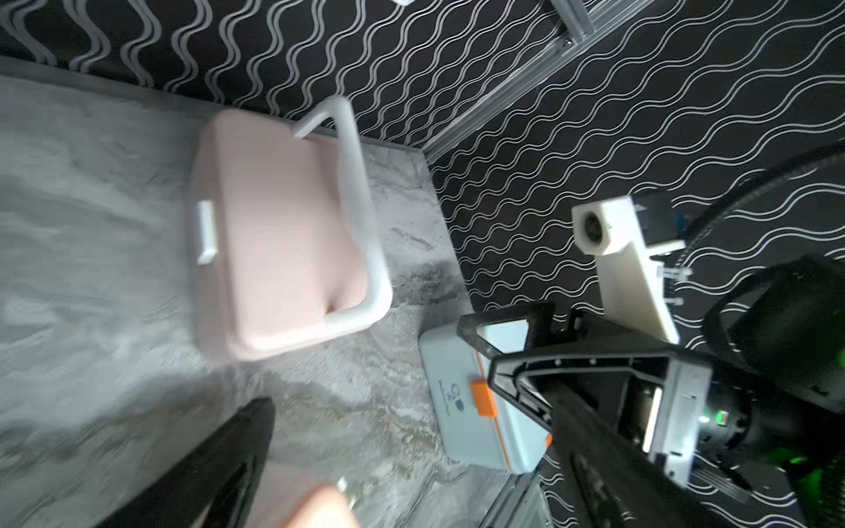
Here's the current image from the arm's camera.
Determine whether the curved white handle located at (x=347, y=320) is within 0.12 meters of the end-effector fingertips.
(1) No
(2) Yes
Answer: (1) No
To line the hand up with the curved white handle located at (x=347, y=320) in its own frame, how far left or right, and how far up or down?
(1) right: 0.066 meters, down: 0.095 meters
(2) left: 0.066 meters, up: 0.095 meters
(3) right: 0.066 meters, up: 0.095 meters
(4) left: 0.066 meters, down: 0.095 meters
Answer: (4) left: 0.066 meters, down: 0.095 meters
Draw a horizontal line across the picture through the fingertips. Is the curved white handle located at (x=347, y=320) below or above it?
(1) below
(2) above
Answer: (2) above
